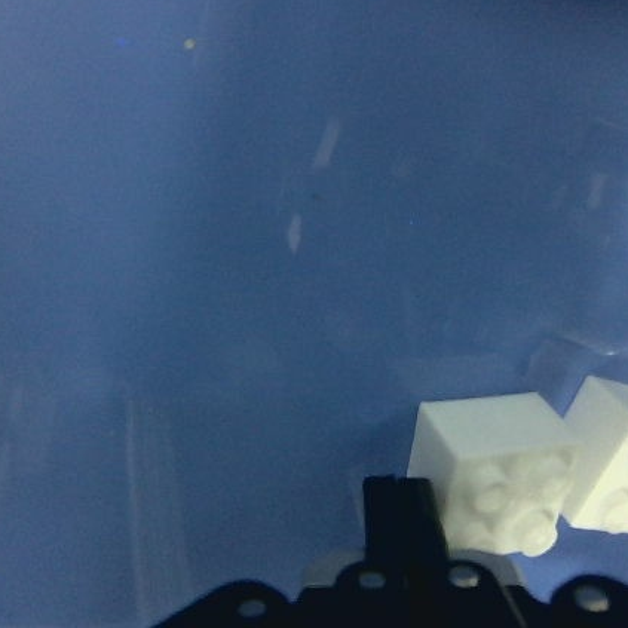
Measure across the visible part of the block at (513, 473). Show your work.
Actual size ≈ 3.5 cm
Edges: (410, 461), (570, 480)
Apparent size = √((570 - 410)² + (480 - 461)²) = 161 px
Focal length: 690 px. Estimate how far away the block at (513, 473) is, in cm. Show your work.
Distance from the camera = focal length × actual size / apparent size = 690 × 3.5 / 161 = 15.0 cm
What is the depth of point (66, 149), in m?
0.112
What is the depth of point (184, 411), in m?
0.140
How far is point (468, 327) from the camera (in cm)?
15.5
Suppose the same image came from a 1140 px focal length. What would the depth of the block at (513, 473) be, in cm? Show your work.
Distance from the camera = focal length × actual size / apparent size = 1140 × 3.5 / 161 = 24.8 cm
